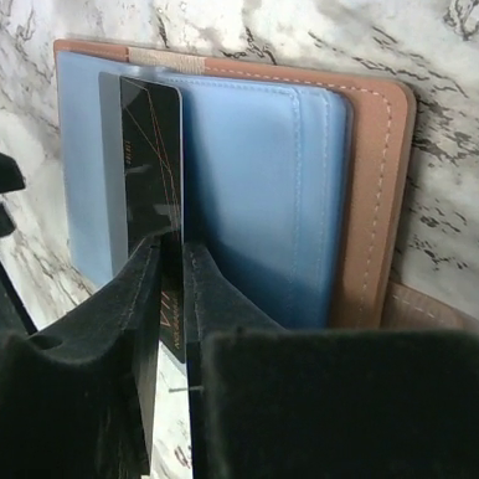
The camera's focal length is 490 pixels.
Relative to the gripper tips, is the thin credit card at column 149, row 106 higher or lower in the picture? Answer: Higher
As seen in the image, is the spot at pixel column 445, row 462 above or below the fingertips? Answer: Below
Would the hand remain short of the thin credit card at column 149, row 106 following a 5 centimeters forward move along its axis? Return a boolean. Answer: False
